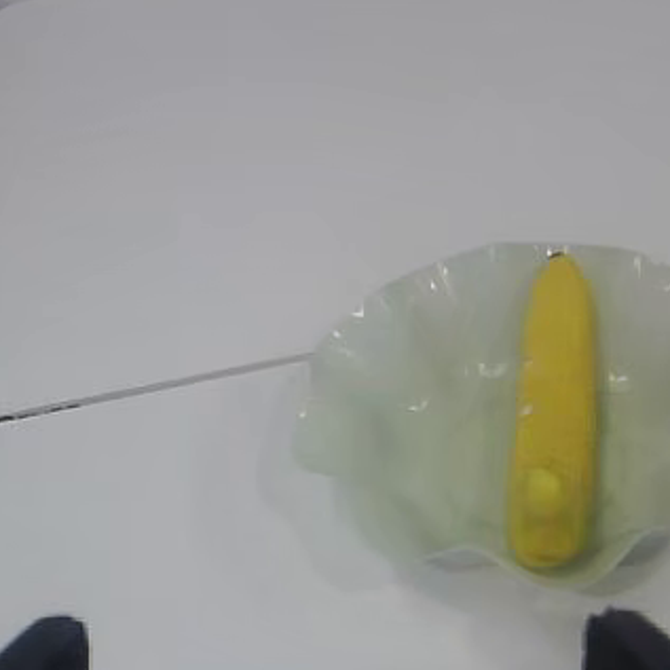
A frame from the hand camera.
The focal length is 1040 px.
1. What does the yellow banana measure across (cm)?
3.8 cm
2. What's the depth of the pale green plate in this frame (cm)?
52.3 cm
3. Estimate depth: the yellow banana. Answer in cm.
47.7 cm
4. Please compute the straight-line distance between the yellow banana at column 556, row 417 and the pale green plate at column 379, row 430. Answer in cm.
9.1 cm
